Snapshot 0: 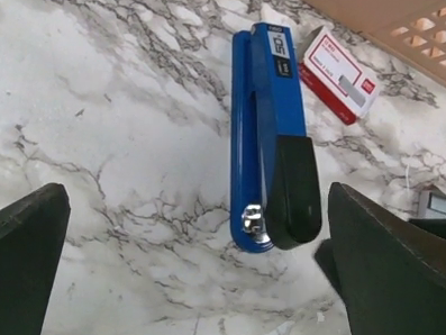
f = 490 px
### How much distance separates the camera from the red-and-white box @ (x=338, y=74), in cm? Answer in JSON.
{"value_cm": 36.2}

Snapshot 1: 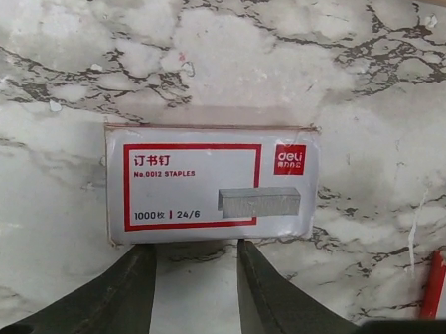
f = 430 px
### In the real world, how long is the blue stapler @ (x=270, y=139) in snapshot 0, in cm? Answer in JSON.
{"value_cm": 14.2}

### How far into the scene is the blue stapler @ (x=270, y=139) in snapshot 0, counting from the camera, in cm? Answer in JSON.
{"value_cm": 29.6}

